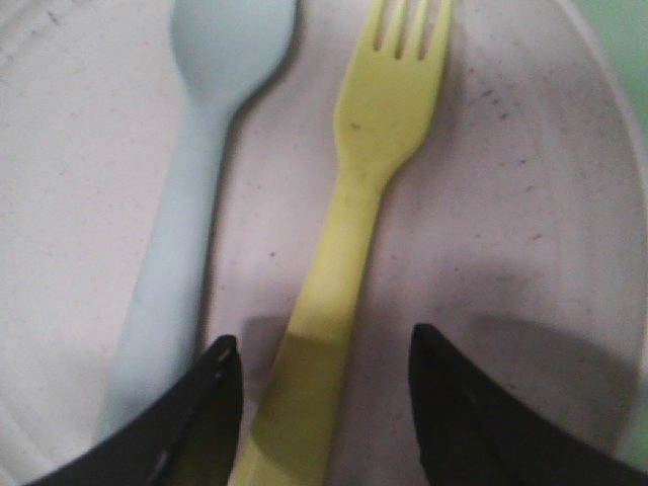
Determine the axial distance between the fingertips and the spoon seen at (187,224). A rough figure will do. 0.02 metres.
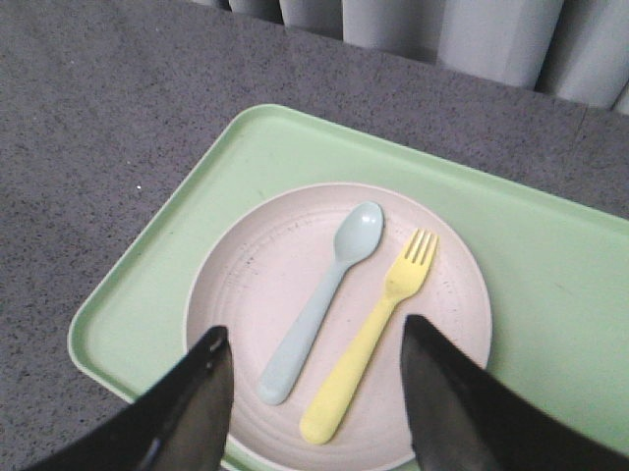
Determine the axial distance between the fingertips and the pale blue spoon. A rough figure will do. 0.20 metres.
